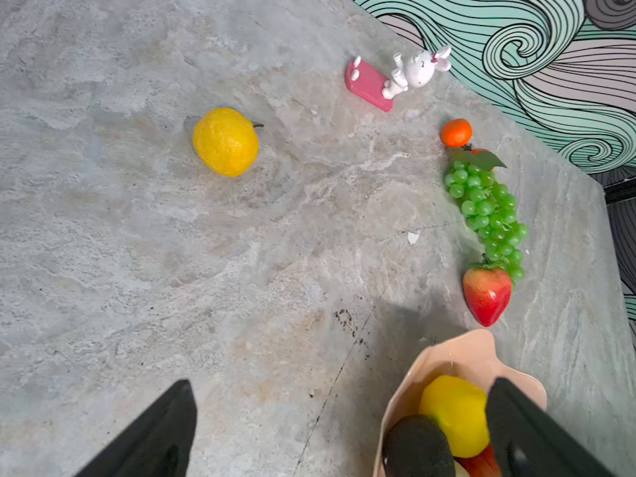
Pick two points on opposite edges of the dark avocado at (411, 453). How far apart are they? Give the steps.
True size ≈ 5.1 cm
Edge pixels: (383, 453), (450, 453)
Size in the image = 450 - 383 = 67 px
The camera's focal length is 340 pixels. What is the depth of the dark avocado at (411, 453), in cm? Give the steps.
Depth = focal length * true size / size in the image = 340 * 5.1 / 67 = 25.9 cm
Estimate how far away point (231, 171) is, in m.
0.30
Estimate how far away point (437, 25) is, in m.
0.55
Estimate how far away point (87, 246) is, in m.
0.25
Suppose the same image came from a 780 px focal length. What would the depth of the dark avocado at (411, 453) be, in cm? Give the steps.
Depth = focal length * true size / size in the image = 780 * 5.1 / 67 = 59.4 cm
